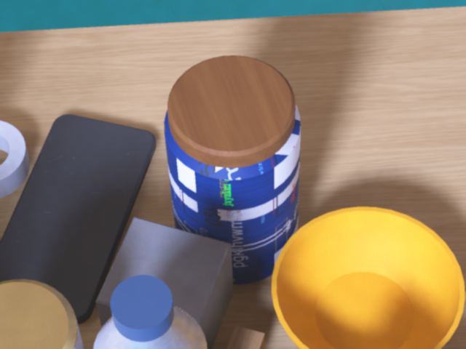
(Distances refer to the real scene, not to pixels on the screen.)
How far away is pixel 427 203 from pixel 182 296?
0.645 feet

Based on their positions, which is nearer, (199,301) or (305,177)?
(199,301)

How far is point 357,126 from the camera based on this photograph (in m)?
0.903

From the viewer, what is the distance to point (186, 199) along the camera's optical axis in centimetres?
76.9

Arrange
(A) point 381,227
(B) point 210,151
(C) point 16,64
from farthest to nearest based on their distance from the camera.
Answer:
(C) point 16,64
(A) point 381,227
(B) point 210,151

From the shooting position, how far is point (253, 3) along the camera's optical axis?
2.155 m

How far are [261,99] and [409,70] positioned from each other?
0.223 metres

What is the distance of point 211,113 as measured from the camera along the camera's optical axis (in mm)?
733

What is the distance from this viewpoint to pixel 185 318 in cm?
66.7

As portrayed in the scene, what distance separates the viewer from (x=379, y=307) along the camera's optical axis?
817mm

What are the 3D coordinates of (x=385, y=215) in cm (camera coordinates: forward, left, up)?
(81.9, -9.5, -2.6)

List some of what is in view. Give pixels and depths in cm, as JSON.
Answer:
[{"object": "phone", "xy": [76, 208], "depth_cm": 86.1}, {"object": "jar", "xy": [235, 159], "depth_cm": 72.1}]

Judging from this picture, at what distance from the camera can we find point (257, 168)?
0.732 m

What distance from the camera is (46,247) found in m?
0.844

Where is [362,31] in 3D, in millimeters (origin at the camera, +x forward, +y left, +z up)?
(952, -94, 104)

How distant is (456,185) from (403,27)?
0.465 feet

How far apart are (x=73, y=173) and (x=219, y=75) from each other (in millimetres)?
171

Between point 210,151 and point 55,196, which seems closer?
point 210,151
